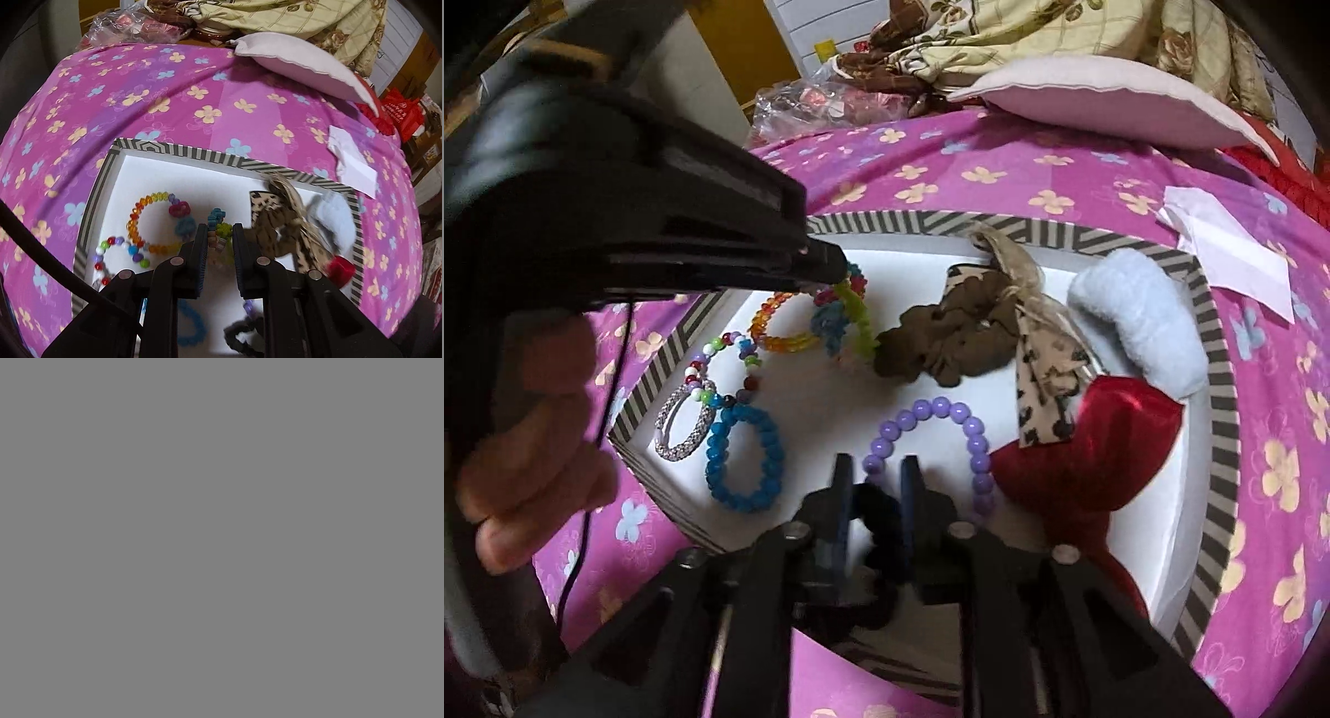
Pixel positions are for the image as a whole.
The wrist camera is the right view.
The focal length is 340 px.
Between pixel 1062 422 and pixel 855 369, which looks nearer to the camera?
pixel 1062 422

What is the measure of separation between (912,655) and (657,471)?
0.645 feet

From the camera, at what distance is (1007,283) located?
156 mm

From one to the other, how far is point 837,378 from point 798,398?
0.03m

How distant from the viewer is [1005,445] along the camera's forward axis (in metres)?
0.14

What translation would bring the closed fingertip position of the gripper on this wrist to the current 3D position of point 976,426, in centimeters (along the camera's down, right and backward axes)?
(-1.5, 4.6, -1.6)

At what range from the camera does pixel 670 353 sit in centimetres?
22.3

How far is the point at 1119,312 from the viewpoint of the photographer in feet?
0.38

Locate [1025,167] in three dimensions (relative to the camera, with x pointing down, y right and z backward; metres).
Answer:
(-0.218, 0.159, -0.275)

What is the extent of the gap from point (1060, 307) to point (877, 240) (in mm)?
153

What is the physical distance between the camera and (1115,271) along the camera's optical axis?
0.12 meters

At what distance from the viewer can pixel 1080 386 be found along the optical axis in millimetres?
116

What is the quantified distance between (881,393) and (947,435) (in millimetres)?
43

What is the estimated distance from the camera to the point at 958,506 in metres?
0.13

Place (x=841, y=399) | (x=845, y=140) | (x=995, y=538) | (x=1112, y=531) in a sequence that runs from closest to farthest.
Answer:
(x=995, y=538), (x=1112, y=531), (x=841, y=399), (x=845, y=140)

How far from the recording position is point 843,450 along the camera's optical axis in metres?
0.17

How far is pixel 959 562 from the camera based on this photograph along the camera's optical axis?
7.4cm

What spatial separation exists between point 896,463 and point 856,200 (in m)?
0.28

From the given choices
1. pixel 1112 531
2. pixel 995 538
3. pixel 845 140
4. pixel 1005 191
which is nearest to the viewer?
pixel 995 538

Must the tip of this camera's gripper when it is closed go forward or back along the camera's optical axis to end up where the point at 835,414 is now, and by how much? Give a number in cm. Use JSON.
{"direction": "forward", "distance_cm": 5.1}

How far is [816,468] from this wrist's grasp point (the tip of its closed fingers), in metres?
0.05

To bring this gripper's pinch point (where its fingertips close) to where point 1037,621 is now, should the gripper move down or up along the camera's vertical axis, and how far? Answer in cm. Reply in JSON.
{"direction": "down", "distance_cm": 2.3}

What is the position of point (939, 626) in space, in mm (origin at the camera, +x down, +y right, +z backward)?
(100, 27, -108)

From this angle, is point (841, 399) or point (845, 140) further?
point (845, 140)

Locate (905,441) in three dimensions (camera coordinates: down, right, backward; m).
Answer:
(0.031, 0.016, -0.159)

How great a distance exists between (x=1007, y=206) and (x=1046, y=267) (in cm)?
9.5

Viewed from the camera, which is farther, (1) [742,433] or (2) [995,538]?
(1) [742,433]
